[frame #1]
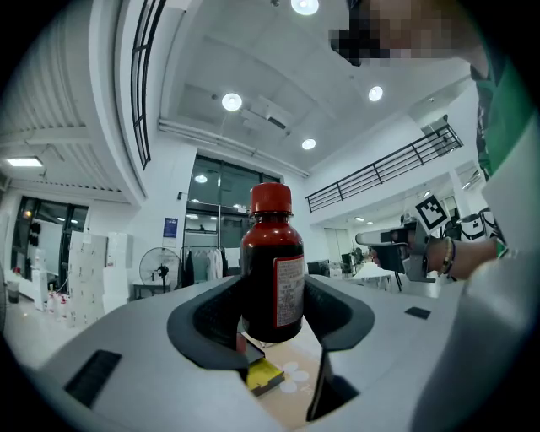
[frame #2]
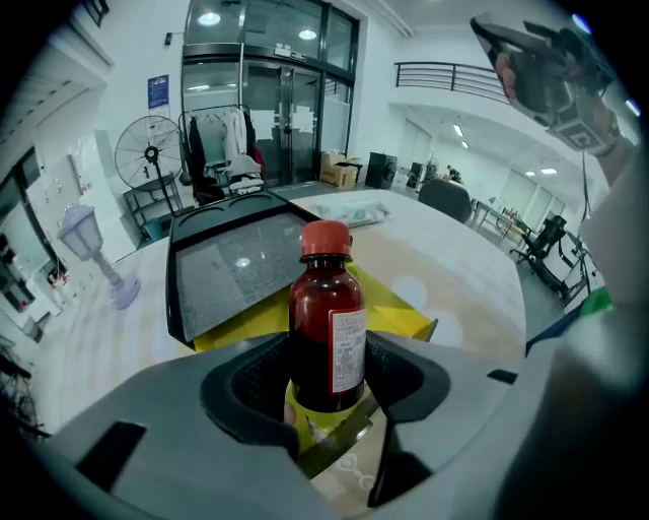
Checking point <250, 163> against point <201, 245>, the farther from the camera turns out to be point <250, 163>.
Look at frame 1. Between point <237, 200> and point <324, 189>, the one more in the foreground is point <237, 200>.
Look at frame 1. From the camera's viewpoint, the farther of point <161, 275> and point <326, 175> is point <326, 175>.
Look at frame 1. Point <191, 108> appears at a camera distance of 3.25 m.
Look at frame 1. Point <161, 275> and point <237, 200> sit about 3.26 m from each other.
